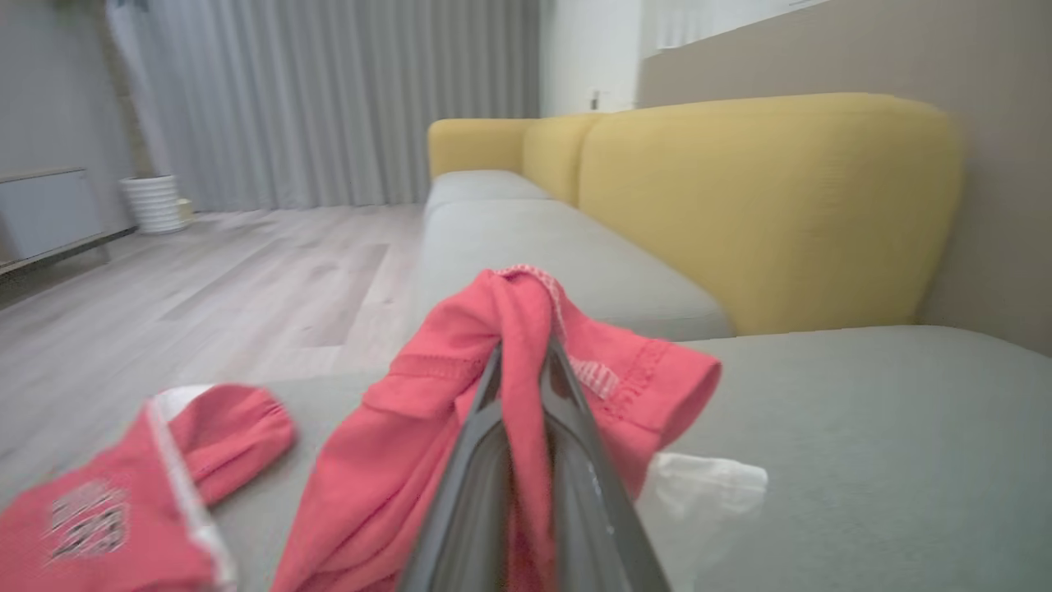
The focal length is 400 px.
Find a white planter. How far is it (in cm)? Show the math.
Position in the image: (151, 194)
Edge pixels: (132, 210), (178, 197)
Span in the image = √((178 − 132)² + (210 − 197)²) = 48 px
Real span ≈ 29.6 cm
Distance = focal length × real span ÷ span in the image = 400 × 29.6 ÷ 48 = 246.7 cm
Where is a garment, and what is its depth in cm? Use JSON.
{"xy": [108, 531], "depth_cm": 22.6}
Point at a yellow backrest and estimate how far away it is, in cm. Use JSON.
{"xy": [786, 194], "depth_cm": 62.4}
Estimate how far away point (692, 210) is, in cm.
87.0
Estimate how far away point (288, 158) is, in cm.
331.6
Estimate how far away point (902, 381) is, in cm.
40.9
